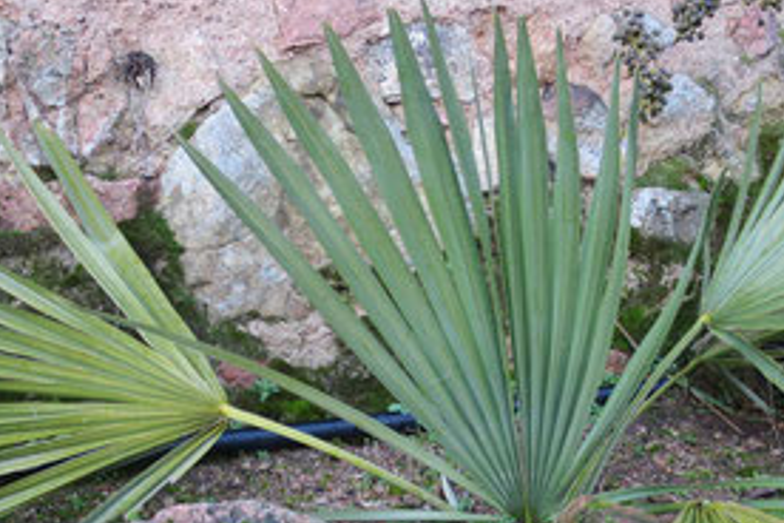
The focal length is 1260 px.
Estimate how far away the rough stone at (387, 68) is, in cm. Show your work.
Endpoints: (364, 64), (477, 64)
True size ≈ 25.9 cm
Size in the image = 477 − 364 = 113 px
Distance = focal length × true size / size in the image = 1260 × 25.9 / 113 = 288.8 cm
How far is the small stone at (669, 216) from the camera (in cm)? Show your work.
Endpoints: (630, 216), (705, 216)
True size ≈ 18.3 cm
Size in the image = 705 − 630 = 75 px
Distance = focal length × true size / size in the image = 1260 × 18.3 / 75 = 307.4 cm
